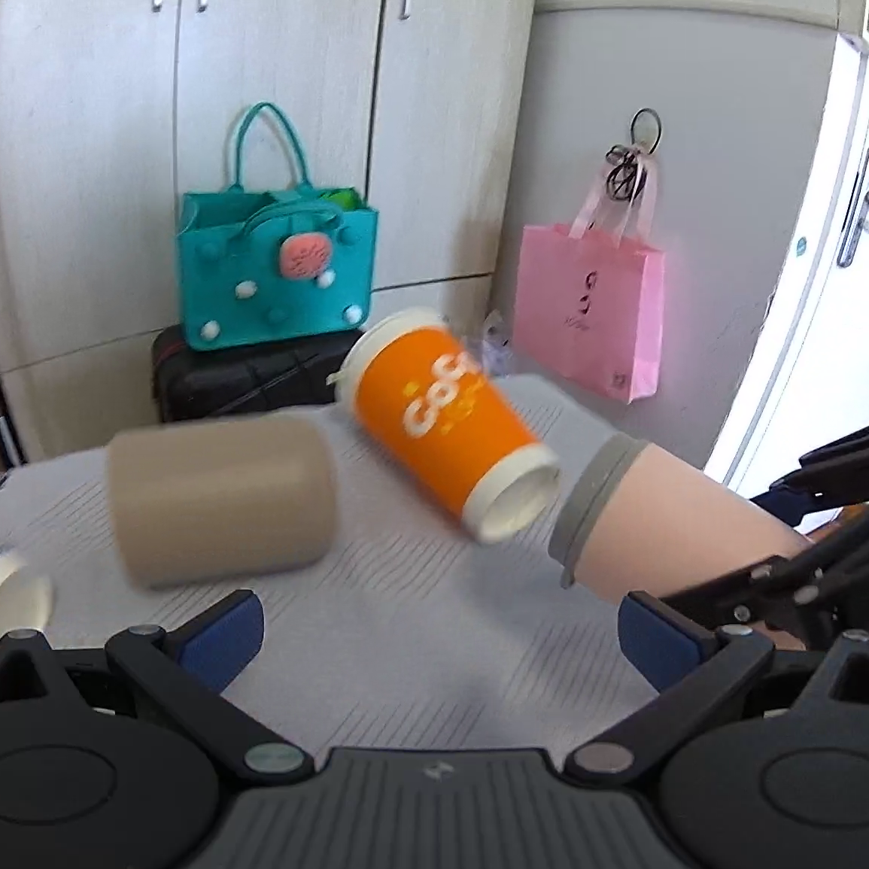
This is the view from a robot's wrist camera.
With the camera held level facing north, which way from centre lies the black suitcase at pixel 248,375, west or east?

west

Which piece, left or right, would the orange cup at pixel 450,429 land in if the picture were sliced top to bottom at a point between the orange cup at pixel 450,429 and the tan cup at pixel 222,499?

right

If the tan cup at pixel 222,499 were nudged toward the picture's centre line, which way would it travel, right or left?

right

